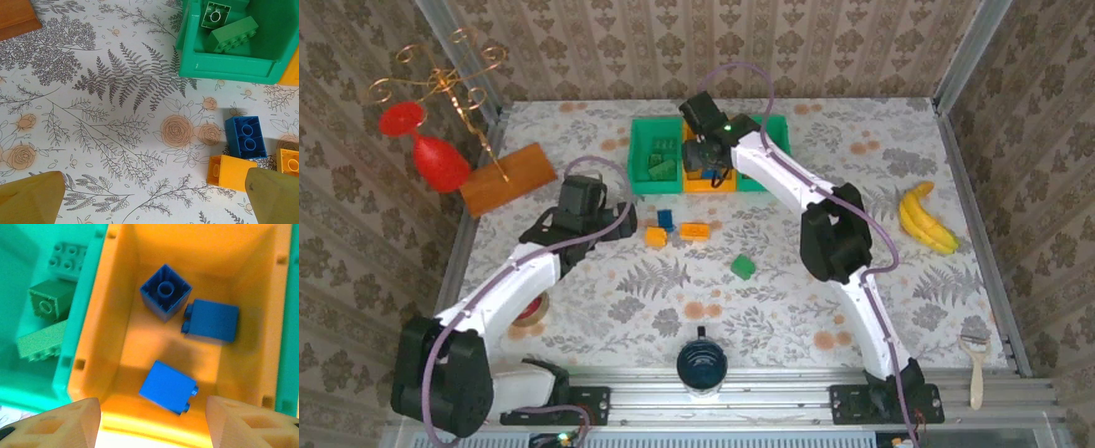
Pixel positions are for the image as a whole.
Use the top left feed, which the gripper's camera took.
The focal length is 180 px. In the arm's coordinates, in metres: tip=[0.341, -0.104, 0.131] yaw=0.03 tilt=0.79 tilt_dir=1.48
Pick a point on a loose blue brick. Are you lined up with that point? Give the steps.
Loose blue brick: pixel (246, 136)
Spot straight below the gripper: (142, 177)
Offset right in the picture: about 0.117 m
Offset up in the picture: about 0.042 m
Picture right, in the arm's axes = (cos(yaw), sin(yaw)) = (cos(0.03), sin(0.03)) = (1.000, 0.030)
Picture up, in the arm's axes = (-sin(yaw), cos(yaw)) = (-0.030, 1.000)
Move = offset right * picture right + offset up * picture up = 0.117 * (1.000, 0.030) + 0.042 * (-0.030, 1.000) = (0.116, 0.046) m
Goal = tip + move = (0.341, -0.104) + (0.116, 0.046) = (0.457, -0.058) m
Distance to move = sqrt(0.116^2 + 0.046^2) = 0.125 m
Lined up (within 0.02 m)? 0.125 >= 0.02, so no
